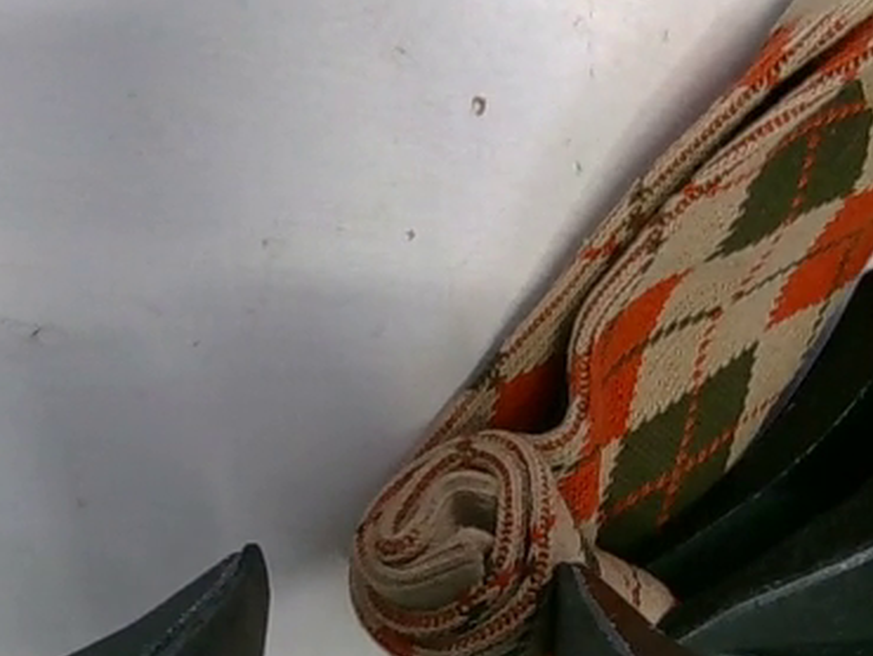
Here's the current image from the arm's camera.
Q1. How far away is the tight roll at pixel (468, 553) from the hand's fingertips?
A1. 1.1 cm

